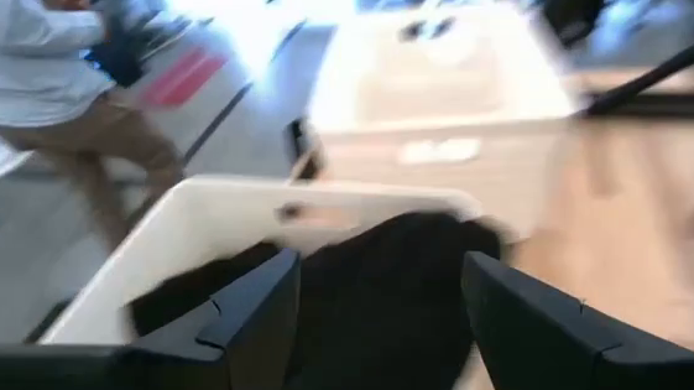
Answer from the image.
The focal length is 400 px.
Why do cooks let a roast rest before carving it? Resting helps the meat hold on to its juices, so less runs out when it is cut.
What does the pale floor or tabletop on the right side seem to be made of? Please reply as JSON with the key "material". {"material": "wood"}
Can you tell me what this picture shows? A blurry view past a gripper's two dark fingers shows a white bin with black, cloth-like material in it, a second pale bin behind it, and a person standing at the upper left.
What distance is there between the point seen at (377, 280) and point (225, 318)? around 26.8 centimeters
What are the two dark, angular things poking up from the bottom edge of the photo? They look like the fingers of the gripper.
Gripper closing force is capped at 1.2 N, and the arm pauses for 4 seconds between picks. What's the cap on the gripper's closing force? The closing force is capped at 1.2 N.
